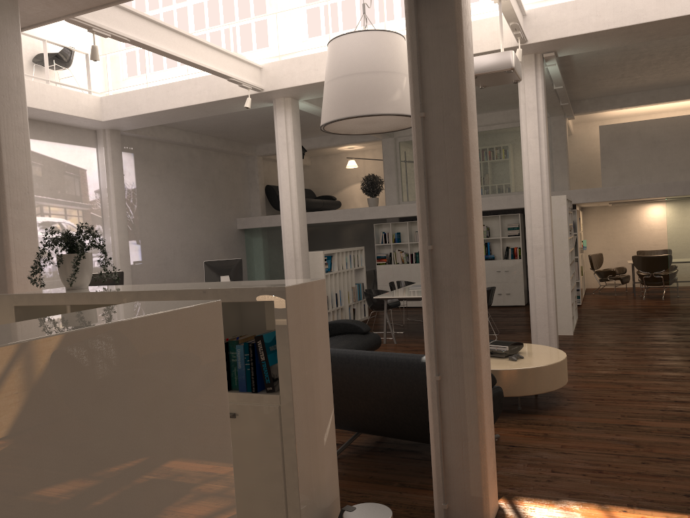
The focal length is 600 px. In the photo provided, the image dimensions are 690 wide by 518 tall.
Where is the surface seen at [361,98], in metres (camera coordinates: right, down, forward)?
(0.20, -1.99, 7.39)

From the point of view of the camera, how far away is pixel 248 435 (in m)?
3.62

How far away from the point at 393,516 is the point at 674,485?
90.6 inches

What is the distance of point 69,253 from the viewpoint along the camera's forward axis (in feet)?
14.4

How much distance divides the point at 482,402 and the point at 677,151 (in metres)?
13.8

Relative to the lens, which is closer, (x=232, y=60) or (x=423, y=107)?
(x=423, y=107)

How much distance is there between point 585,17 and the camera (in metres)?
8.93

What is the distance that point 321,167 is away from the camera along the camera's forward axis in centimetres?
2300

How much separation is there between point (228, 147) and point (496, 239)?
8377 millimetres

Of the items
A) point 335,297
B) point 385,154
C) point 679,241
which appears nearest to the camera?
point 335,297

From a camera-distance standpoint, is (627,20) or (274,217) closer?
(627,20)

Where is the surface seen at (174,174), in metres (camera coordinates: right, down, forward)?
(-4.65, -2.31, 16.34)

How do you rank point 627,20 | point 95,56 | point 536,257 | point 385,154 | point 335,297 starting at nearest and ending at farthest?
point 95,56 → point 627,20 → point 536,257 → point 335,297 → point 385,154

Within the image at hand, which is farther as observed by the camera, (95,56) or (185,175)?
(185,175)

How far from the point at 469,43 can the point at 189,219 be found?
44.5ft

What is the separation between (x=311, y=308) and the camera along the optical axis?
3756 mm

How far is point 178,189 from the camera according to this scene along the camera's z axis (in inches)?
647

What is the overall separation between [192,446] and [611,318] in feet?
40.8

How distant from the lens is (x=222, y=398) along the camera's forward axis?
2865 mm

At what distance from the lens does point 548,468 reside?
5.34 m

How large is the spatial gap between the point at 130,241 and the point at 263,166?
699 cm

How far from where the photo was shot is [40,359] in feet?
6.44

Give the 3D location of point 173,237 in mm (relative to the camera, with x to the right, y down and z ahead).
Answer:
(-4644, -575, 16181)
